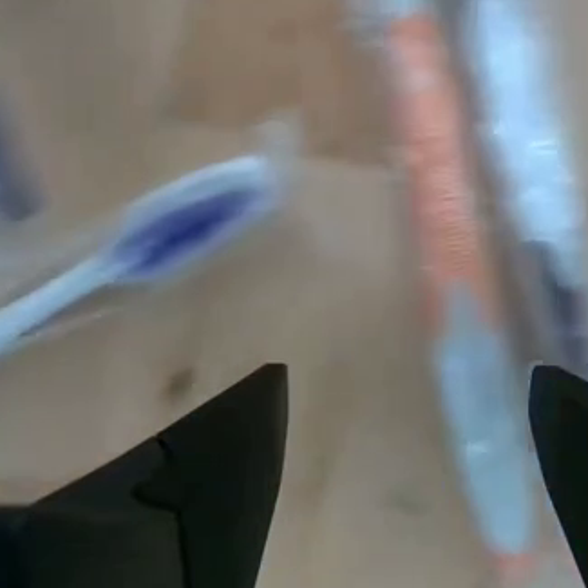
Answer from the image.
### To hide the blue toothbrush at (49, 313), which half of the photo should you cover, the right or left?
left

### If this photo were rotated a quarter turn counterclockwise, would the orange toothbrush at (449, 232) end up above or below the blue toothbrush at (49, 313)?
above

